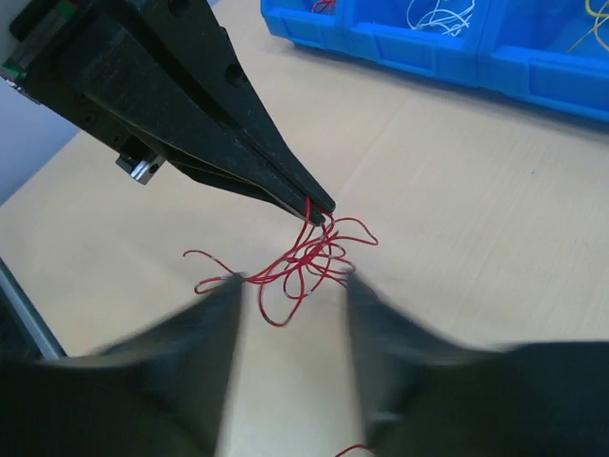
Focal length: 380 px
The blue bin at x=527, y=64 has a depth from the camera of 27.4 cm.
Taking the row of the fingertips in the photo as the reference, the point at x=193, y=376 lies below it.
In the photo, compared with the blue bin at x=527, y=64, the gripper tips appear lower.
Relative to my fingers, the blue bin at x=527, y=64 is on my right.
